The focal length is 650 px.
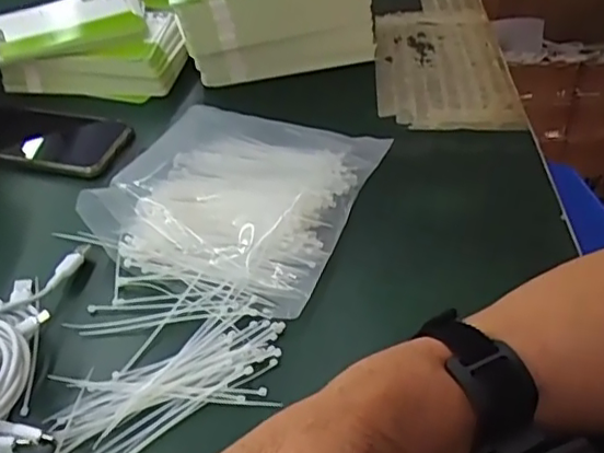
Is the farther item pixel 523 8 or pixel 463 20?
pixel 523 8

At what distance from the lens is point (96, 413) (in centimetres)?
37.7

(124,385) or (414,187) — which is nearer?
(124,385)

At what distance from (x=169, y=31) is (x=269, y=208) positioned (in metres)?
0.264

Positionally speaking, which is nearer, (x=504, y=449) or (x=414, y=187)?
(x=504, y=449)

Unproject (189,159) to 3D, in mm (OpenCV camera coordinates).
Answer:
(-94, -56, 542)

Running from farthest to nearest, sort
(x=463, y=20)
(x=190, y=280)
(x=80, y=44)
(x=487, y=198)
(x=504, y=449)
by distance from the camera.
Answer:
(x=463, y=20) > (x=80, y=44) > (x=487, y=198) > (x=190, y=280) > (x=504, y=449)

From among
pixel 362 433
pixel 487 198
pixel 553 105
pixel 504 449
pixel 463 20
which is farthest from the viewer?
pixel 553 105

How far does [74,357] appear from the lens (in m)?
0.421

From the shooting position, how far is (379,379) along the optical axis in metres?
0.276

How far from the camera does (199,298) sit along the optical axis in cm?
44.1

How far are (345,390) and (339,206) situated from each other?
0.749 feet

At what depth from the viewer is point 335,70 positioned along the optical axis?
0.629 meters

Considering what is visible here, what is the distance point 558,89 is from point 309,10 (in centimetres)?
73.2

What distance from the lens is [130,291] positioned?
455mm

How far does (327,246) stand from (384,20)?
34.2cm

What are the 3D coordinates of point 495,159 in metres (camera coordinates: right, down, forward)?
(0.159, -0.056, 0.533)

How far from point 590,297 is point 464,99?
0.301 meters

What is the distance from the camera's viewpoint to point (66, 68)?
611 millimetres

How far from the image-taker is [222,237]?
46.1cm

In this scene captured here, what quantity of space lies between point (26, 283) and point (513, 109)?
0.422m

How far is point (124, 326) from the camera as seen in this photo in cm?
42.9

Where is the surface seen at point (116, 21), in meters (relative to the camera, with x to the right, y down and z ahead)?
(-0.175, -0.194, 0.611)
